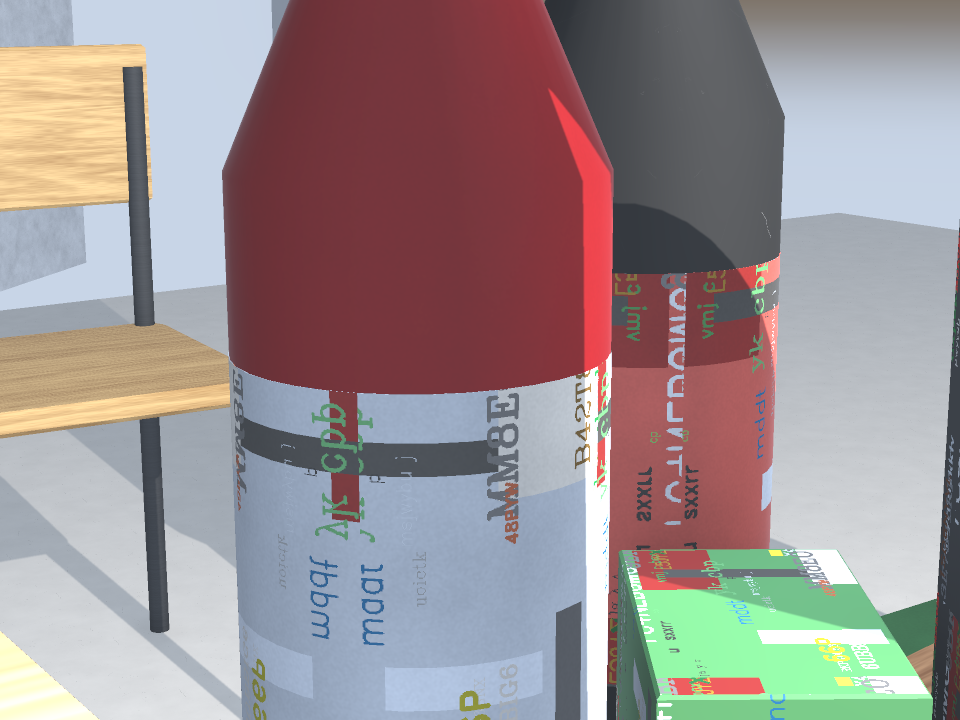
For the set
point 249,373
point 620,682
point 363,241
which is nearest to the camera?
point 363,241

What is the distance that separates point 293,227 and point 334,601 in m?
0.070

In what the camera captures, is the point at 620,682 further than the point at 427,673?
Yes

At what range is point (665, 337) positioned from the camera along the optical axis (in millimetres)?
418

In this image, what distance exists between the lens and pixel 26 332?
4562 mm

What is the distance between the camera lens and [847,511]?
9.865 feet

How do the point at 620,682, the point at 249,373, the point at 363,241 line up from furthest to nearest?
the point at 620,682 → the point at 249,373 → the point at 363,241

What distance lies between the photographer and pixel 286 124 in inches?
11.83

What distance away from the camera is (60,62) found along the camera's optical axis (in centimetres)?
224.1

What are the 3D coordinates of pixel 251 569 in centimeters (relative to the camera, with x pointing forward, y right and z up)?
(32.4, -4.4, -4.1)

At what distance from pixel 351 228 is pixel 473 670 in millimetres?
85

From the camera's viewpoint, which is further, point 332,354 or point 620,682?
point 620,682

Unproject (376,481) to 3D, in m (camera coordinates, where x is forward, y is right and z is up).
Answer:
(0.302, -0.019, -0.022)

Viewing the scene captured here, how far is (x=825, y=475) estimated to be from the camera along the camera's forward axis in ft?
10.579

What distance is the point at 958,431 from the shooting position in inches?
14.64

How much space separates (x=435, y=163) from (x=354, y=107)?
1.8 cm

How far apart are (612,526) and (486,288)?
14.9cm

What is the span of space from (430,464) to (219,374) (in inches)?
70.73

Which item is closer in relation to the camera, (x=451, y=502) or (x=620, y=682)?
(x=451, y=502)

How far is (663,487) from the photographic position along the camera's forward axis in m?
0.427

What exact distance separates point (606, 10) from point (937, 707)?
0.185 m

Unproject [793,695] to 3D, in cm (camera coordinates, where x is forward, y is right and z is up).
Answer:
(33.8, 6.3, -6.8)

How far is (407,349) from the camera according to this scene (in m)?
0.296
